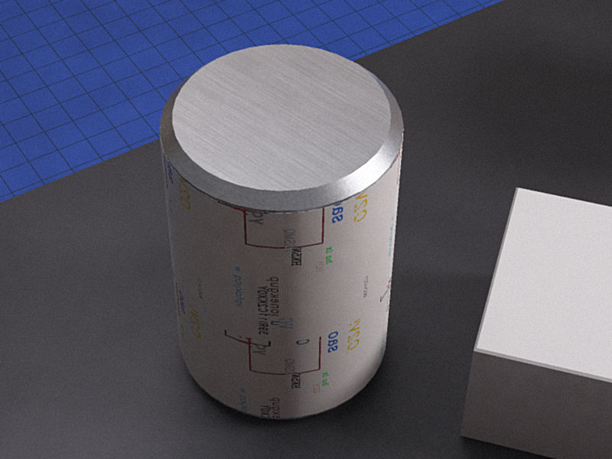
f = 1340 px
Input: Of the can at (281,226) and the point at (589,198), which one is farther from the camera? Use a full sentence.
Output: Out of the point at (589,198) and the can at (281,226), the one further from the camera is the point at (589,198).
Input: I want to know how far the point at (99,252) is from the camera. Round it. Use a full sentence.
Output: The point at (99,252) lies at roughly 51 centimetres from the camera.
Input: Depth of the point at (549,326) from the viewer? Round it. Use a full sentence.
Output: The point at (549,326) lies at roughly 43 centimetres from the camera.
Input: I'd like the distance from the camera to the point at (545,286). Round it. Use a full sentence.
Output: In camera coordinates, the point at (545,286) has a depth of 44 centimetres.
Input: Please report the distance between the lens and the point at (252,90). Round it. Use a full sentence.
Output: From where the picture was taken, the point at (252,90) is about 41 centimetres away.
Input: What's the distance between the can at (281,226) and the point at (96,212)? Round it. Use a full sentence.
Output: Measured point to point, the can at (281,226) and the point at (96,212) are 16 centimetres apart.
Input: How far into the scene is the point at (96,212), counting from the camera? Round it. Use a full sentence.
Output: The camera is separated from the point at (96,212) by 53 centimetres.
